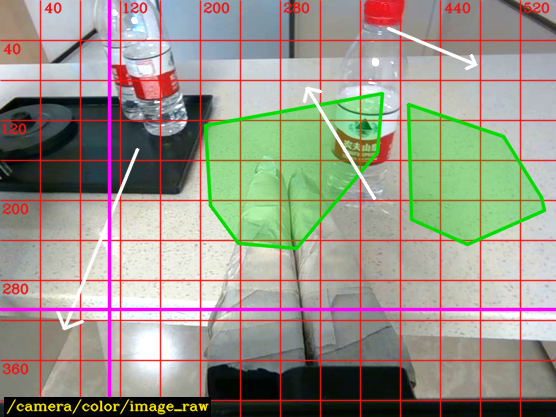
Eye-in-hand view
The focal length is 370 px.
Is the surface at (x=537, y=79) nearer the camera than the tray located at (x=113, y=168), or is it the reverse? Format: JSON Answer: {"estimate": "tray located at (x=113, y=168)"}
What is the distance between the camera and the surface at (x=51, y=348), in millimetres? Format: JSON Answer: {"estimate_mm": 1168}
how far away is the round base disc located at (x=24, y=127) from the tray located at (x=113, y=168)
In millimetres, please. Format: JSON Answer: {"estimate_mm": 182}
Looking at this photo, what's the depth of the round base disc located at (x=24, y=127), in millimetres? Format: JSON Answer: {"estimate_mm": 527}
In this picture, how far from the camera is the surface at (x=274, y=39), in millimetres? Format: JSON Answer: {"estimate_mm": 1726}
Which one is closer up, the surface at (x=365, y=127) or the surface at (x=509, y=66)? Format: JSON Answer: {"estimate": "surface at (x=365, y=127)"}
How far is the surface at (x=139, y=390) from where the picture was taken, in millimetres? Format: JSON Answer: {"estimate_mm": 1116}
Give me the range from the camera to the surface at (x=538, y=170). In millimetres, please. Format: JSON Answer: {"estimate_mm": 475}
